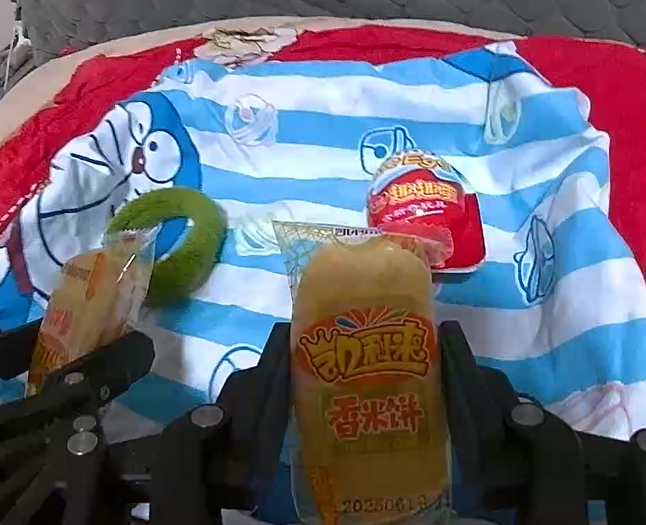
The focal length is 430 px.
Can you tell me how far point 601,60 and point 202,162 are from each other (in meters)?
0.31

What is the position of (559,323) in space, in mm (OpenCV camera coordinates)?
(86, 24, 139)

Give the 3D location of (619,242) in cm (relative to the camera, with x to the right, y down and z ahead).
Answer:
(10.4, -0.5, 12.5)

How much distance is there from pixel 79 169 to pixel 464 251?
22.5 cm

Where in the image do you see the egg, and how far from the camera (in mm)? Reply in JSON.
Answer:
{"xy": [426, 211], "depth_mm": 165}

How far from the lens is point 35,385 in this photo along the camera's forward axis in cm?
14.1

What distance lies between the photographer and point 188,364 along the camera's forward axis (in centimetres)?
19.4

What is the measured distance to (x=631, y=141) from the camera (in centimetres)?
20.7

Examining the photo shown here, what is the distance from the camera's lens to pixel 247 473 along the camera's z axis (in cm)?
6.9

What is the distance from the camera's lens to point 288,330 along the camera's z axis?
0.382 feet

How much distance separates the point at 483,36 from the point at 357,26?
5.08 inches

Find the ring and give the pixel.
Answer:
[178, 239]

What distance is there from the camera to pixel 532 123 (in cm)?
17.2

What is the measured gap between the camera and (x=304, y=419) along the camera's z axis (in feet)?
0.34

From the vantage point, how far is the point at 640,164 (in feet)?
0.65

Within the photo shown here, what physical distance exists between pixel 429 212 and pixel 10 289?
0.23 m

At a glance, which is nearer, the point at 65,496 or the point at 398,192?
the point at 65,496

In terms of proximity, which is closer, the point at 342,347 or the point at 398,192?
the point at 342,347

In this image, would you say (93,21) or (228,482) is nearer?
(228,482)
